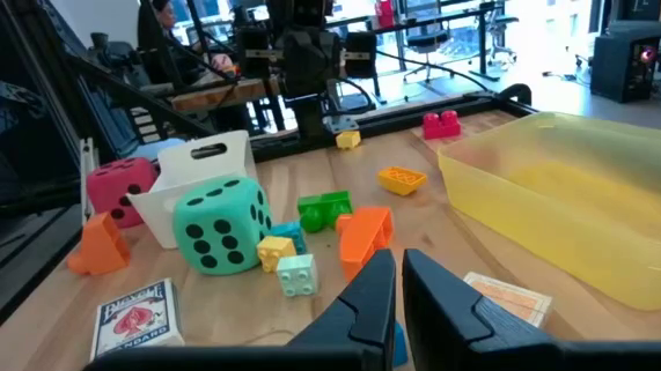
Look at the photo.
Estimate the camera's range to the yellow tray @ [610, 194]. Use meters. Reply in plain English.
The distance from the camera to the yellow tray @ [610, 194] is 0.412 m.
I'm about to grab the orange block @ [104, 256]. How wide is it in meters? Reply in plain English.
The true width of the orange block @ [104, 256] is 0.070 m.
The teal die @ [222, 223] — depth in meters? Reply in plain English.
The range from the camera to the teal die @ [222, 223] is 0.367 m.
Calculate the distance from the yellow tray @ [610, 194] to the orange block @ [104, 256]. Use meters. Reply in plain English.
From the yellow tray @ [610, 194] to the orange block @ [104, 256] it is 0.577 m.
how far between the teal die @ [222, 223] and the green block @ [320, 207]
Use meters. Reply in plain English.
Between the teal die @ [222, 223] and the green block @ [320, 207], the distance is 0.116 m.
